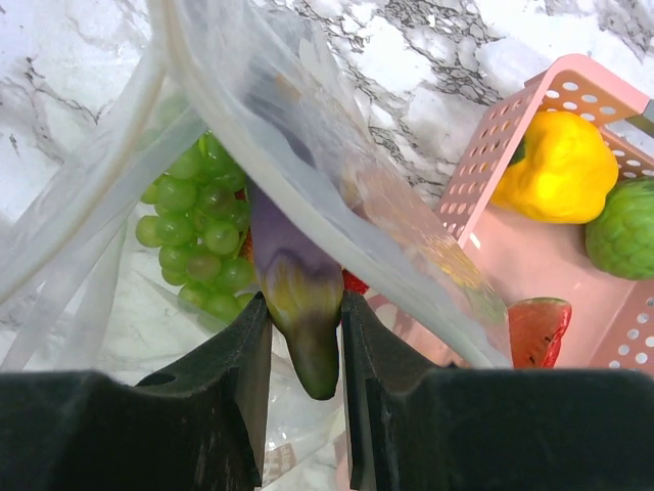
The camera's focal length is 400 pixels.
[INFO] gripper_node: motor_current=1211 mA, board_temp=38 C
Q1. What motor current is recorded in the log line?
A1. 1211 mA

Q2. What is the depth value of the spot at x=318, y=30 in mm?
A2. Around 280 millimeters.

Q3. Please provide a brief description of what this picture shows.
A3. A black two-fingered gripper holds a purple and green item at the opening of a translucent bag containing green grapes, beside a pink basket of imitation produce on a marble-patterned surface.

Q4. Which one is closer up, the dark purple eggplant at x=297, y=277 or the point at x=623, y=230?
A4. The dark purple eggplant.

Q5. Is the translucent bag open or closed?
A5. The bag is open.

